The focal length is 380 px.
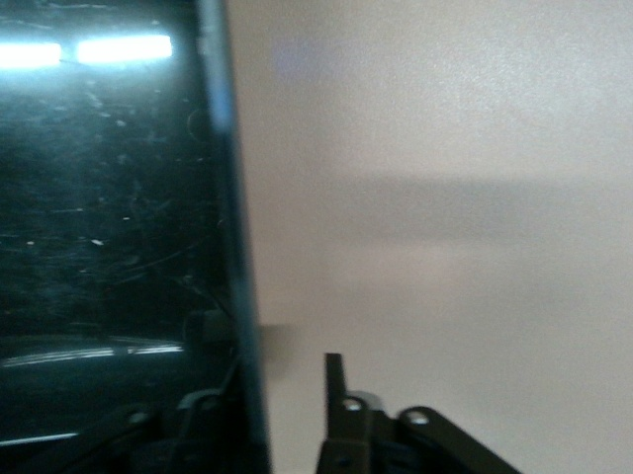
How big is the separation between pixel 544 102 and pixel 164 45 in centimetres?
16.5

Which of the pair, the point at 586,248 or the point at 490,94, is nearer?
the point at 490,94

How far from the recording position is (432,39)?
0.16 m

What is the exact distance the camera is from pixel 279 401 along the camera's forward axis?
20.2 cm

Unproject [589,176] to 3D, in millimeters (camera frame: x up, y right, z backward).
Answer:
(30, 131, -184)

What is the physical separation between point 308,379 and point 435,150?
0.13 m

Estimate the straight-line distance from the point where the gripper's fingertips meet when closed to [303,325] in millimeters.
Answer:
32

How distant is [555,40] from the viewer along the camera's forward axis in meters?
0.17

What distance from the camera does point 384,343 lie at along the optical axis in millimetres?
198

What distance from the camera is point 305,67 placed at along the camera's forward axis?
15.7cm

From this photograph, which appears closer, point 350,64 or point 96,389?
point 350,64

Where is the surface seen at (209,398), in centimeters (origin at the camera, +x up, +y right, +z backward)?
(-5.0, -3.4, -11.8)

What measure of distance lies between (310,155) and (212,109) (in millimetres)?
44

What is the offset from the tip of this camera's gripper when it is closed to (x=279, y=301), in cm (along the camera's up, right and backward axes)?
(2.9, -0.8, -2.3)

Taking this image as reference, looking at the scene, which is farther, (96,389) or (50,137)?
(96,389)

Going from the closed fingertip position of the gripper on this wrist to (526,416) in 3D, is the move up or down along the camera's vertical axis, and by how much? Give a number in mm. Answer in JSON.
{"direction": "down", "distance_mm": 44}

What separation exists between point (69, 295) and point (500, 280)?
20.8 cm

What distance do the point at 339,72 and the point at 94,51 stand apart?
0.10m

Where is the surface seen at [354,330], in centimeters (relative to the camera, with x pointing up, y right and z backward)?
(-4.7, 1.8, -19.5)

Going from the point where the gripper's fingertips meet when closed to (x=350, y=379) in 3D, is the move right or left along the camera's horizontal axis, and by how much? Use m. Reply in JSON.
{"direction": "right", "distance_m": 0.028}

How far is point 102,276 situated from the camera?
17.2 cm

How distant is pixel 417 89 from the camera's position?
0.17 metres

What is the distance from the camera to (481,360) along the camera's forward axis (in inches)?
8.14

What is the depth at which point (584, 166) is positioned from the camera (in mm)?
182

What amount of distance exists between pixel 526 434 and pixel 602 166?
15.7 centimetres
